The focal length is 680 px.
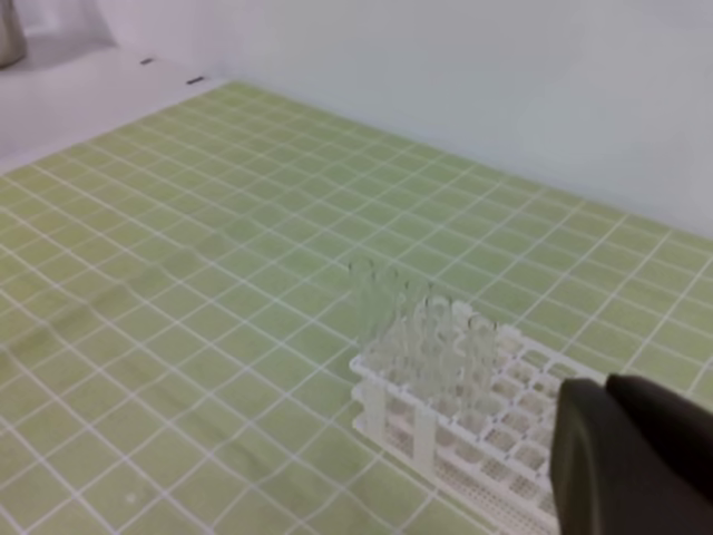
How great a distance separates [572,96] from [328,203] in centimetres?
28.5

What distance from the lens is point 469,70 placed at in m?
0.80

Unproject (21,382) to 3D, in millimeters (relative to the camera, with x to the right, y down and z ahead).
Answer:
(-258, 76, 547)

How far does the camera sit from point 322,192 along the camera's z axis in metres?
0.79

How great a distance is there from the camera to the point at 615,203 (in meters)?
0.75

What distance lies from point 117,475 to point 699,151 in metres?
0.60

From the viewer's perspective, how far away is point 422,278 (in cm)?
65.1

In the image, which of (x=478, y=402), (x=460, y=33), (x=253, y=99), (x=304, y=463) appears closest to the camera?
(x=478, y=402)

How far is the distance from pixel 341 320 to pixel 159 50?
840 millimetres

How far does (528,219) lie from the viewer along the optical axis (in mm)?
731

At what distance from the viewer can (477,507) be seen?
0.44 meters

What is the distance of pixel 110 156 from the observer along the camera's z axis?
884 millimetres

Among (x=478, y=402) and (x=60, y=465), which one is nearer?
(x=478, y=402)

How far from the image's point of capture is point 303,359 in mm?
561

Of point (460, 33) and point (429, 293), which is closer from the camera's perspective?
point (429, 293)

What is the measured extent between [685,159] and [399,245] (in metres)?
0.29

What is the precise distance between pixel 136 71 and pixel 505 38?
705 millimetres

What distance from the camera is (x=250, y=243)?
0.71 meters

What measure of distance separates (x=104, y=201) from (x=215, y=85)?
1.254ft

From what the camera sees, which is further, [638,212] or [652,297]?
[638,212]

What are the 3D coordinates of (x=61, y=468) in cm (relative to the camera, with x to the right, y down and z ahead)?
(-19.7, 12.7, 47.7)

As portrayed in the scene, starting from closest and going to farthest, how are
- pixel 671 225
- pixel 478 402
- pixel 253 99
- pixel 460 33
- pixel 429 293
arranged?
1. pixel 478 402
2. pixel 429 293
3. pixel 671 225
4. pixel 460 33
5. pixel 253 99

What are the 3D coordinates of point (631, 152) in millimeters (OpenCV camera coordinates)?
(298, -140, 709)
